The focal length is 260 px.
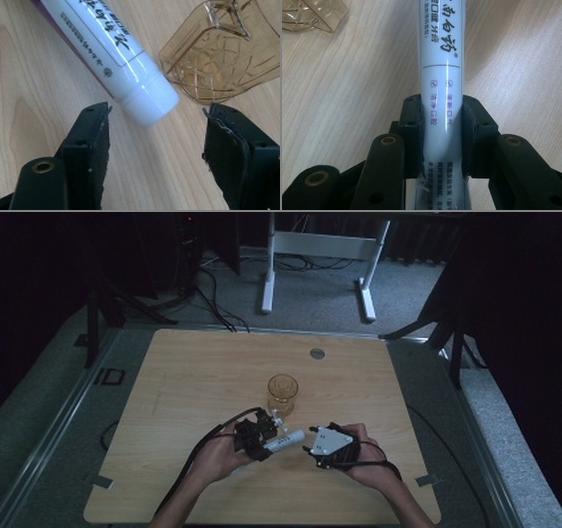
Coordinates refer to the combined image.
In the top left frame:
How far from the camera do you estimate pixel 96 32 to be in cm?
12.2

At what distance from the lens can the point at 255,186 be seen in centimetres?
7.5

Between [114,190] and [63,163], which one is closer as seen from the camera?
[63,163]

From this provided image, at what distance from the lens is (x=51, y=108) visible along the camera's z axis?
7.17 inches

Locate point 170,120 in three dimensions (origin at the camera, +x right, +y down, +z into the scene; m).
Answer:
(0.027, 0.014, 0.229)

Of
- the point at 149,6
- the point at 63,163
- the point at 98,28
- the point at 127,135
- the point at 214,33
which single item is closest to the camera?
the point at 63,163

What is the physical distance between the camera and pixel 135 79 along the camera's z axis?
125 mm

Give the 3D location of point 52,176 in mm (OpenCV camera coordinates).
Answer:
(-22, 18, 64)

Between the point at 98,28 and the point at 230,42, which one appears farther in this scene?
the point at 230,42

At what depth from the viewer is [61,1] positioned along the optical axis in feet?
0.402

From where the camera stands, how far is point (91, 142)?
0.073 m

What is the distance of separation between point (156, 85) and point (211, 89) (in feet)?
0.386

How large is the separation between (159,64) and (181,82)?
28mm

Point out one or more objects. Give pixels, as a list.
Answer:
- amber glass (243, 42)

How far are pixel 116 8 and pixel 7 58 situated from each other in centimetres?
11.6

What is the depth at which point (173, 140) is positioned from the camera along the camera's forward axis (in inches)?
8.77

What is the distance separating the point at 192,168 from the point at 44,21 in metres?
0.173

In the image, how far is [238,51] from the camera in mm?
188
